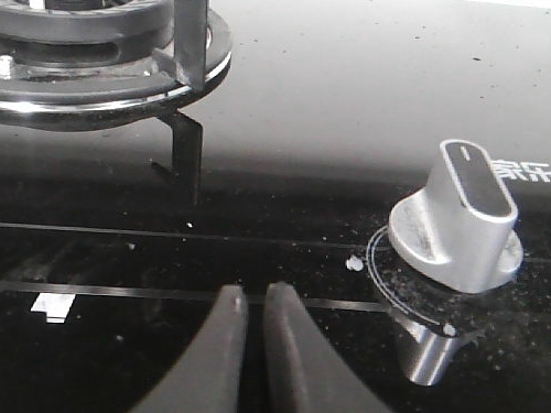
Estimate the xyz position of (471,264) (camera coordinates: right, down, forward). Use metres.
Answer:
(0.058, 0.017, 0.167)

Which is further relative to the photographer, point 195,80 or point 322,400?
point 195,80

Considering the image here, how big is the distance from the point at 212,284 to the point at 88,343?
4.1 centimetres

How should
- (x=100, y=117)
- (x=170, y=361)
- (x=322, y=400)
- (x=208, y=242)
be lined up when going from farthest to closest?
1. (x=100, y=117)
2. (x=208, y=242)
3. (x=170, y=361)
4. (x=322, y=400)

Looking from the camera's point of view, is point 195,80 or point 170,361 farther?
point 195,80

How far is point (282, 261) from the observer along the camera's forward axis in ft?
0.62

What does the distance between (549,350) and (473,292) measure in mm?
27

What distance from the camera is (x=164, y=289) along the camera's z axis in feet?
0.57

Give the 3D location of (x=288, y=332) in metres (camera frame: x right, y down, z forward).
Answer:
(0.002, 0.019, 0.086)

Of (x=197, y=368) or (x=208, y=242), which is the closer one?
(x=197, y=368)

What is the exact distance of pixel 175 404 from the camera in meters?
0.07

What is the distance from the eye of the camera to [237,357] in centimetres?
8.4

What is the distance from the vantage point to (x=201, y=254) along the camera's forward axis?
18.7 centimetres

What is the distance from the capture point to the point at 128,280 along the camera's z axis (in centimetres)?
17.4

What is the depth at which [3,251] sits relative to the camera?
0.18 metres

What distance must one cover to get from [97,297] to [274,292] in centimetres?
8.4

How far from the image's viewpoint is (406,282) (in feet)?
0.61

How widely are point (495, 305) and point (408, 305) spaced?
0.03 metres

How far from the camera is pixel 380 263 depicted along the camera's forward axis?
0.19 m

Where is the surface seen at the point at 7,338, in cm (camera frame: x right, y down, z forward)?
(-7.4, 3.6, 15.2)

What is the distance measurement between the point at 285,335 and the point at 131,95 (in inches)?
7.63

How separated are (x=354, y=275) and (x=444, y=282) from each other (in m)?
0.03

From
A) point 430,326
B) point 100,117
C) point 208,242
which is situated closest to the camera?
point 430,326
